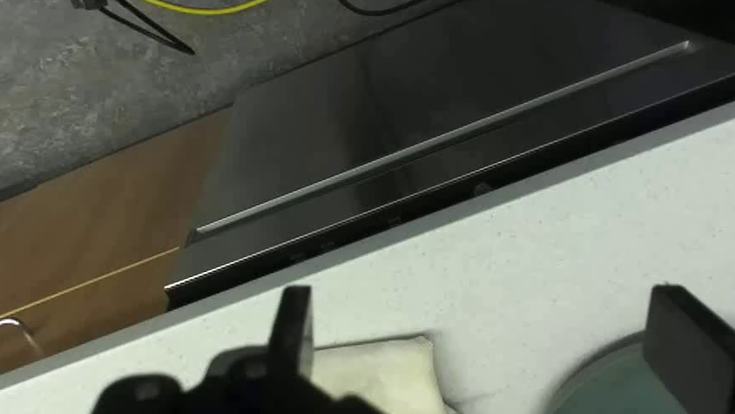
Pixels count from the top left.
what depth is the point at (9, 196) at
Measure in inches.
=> 55.8
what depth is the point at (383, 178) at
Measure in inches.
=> 24.4
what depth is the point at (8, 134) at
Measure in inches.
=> 53.1
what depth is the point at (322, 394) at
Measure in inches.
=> 4.2
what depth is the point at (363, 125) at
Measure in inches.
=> 30.9
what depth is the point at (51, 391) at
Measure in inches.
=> 21.9
